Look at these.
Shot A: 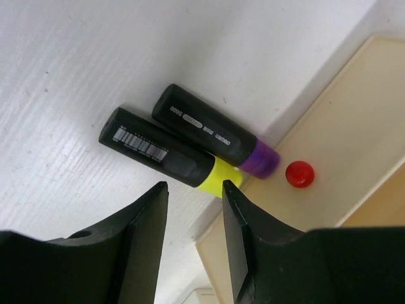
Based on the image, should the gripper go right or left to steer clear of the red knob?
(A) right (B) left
B
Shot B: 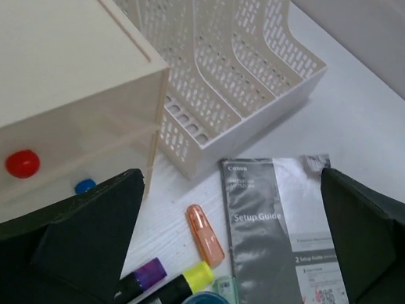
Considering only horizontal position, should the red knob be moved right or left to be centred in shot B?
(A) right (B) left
A
